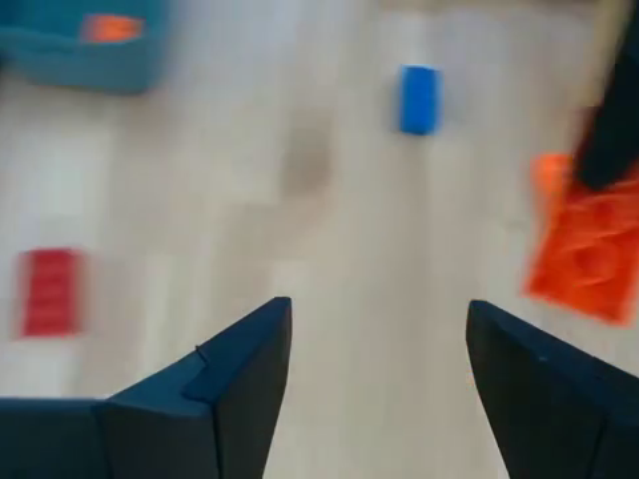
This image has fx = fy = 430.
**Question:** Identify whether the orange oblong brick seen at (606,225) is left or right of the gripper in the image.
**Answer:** Right

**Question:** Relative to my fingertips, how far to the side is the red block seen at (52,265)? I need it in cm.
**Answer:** 22.2 cm to the left

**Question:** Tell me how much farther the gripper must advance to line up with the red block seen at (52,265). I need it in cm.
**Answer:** 19.0 cm

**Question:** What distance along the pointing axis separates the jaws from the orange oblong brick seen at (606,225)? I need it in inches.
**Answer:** 1.3 in

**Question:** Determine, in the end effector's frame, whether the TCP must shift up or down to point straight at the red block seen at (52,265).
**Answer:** Down

